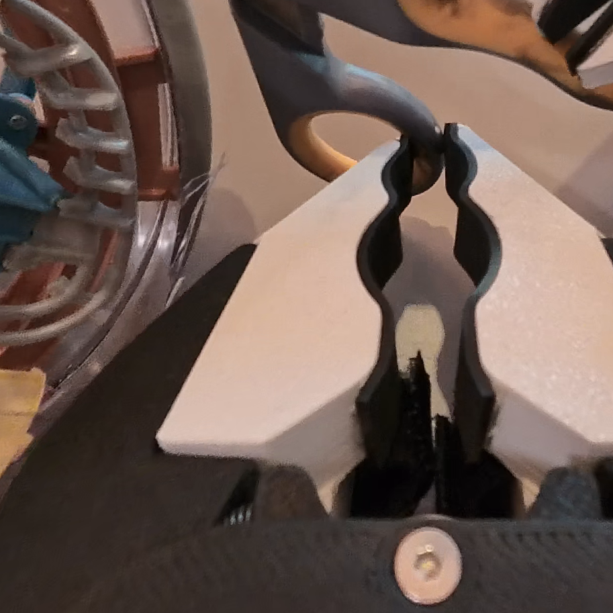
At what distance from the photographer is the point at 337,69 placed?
0.352 feet

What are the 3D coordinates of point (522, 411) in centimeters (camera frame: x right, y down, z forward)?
(2.7, 1.3, 6.7)

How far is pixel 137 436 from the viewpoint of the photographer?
0.07m

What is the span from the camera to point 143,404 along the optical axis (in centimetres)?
7.8

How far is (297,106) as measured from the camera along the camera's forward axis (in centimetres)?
11.7

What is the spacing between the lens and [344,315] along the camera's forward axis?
0.08 m

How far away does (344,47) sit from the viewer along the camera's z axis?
0.21m

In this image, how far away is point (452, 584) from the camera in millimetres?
53

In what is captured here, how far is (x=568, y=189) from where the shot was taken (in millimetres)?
173

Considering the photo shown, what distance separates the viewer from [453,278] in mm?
173

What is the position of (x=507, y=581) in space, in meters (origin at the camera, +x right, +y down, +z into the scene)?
(0.018, 0.024, 0.052)
